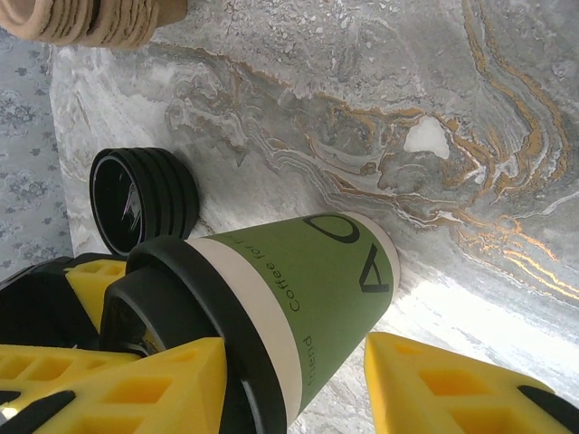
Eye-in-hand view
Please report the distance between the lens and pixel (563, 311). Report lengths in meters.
~0.142 meters
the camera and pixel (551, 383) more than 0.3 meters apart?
no
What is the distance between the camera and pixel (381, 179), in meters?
~0.182 meters
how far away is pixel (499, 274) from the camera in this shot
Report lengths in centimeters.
~15.4 centimeters
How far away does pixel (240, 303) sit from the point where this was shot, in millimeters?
~101 millimeters
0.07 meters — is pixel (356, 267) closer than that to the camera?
no
